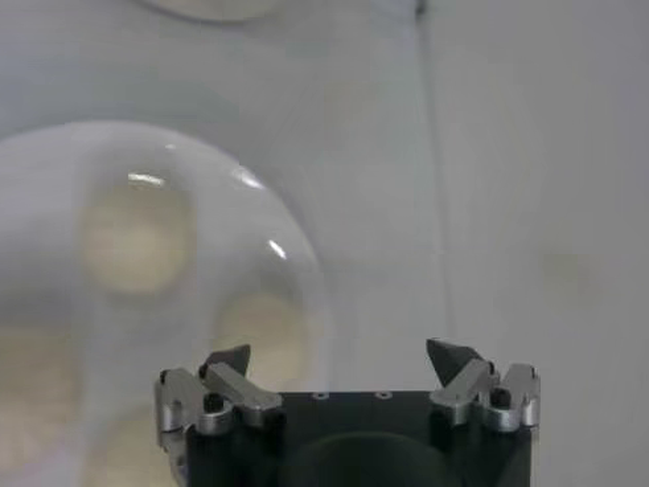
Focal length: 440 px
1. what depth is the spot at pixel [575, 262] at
approximately 0.414 m
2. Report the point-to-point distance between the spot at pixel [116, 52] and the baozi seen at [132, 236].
approximately 0.149 m
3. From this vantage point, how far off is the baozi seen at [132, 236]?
approximately 0.322 m
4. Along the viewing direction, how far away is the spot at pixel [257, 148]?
approximately 0.403 m
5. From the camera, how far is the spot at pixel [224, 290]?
approximately 0.356 m
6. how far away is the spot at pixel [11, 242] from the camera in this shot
approximately 0.276 m
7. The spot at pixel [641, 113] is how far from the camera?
approximately 0.377 m
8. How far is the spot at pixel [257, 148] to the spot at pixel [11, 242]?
approximately 0.207 m
